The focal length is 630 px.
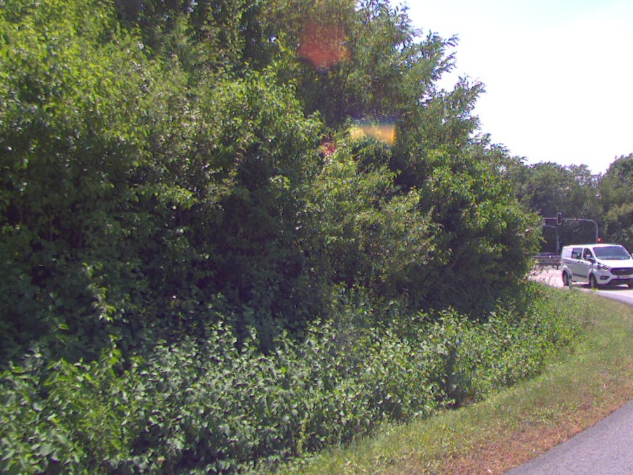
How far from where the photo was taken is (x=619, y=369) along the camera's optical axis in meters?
8.73

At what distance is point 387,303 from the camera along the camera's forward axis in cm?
937

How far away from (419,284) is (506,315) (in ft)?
5.93

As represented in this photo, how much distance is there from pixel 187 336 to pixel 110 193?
1.95 meters

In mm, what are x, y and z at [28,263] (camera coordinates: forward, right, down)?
(6500, -2945, 258)

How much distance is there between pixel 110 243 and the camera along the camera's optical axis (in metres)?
6.39

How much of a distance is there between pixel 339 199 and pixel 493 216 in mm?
4722

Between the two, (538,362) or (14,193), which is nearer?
(14,193)

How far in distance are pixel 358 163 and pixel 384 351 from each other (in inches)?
146

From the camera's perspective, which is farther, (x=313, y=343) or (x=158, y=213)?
(x=158, y=213)

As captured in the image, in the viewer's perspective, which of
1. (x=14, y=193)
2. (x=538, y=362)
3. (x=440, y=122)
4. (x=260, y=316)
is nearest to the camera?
(x=14, y=193)

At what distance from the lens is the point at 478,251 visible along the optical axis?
40.3 feet

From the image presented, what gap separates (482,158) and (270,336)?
35.9ft

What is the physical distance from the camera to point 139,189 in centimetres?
676

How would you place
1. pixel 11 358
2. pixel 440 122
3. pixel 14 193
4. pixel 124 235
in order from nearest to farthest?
1. pixel 11 358
2. pixel 14 193
3. pixel 124 235
4. pixel 440 122

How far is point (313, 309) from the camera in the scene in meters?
8.28

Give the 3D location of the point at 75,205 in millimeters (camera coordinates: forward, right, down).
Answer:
(6593, -2490, -314)

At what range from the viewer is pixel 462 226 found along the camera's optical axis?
1168cm

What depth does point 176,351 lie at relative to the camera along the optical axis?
626 cm

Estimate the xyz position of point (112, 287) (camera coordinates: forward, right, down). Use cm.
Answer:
(630, -202, 48)

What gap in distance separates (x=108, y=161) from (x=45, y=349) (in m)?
2.29

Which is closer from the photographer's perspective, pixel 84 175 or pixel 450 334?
pixel 84 175

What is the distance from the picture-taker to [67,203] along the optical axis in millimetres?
7048
